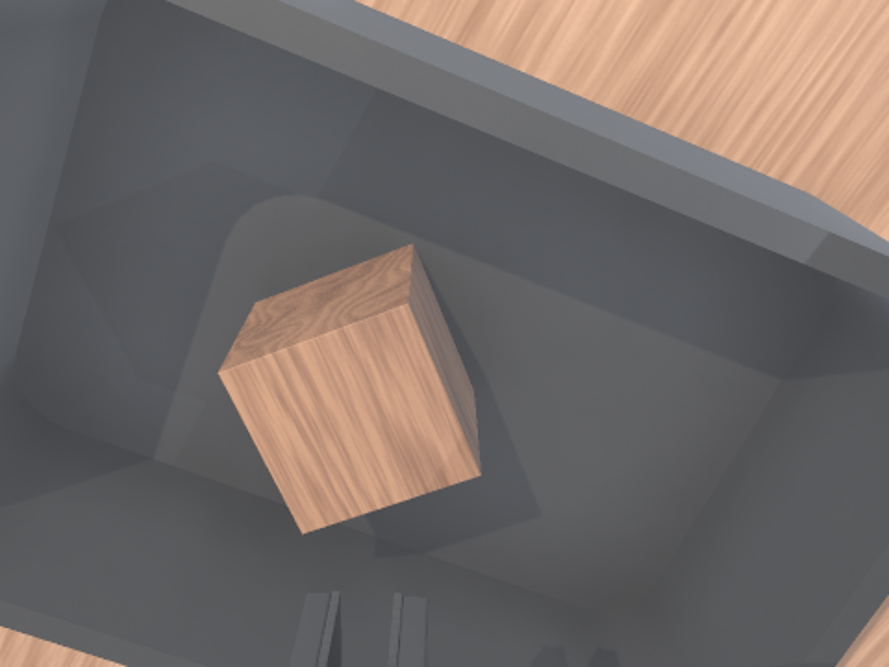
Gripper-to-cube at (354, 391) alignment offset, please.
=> 1.1 cm left and 0.4 cm up.
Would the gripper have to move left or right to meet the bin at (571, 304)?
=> Right.
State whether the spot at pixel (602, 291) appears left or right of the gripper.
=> Right.
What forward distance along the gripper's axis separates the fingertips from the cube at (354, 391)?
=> About 8.6 cm.
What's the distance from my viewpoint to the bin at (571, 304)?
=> About 26.2 cm.
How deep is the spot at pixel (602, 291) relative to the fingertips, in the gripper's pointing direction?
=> About 13.7 cm.
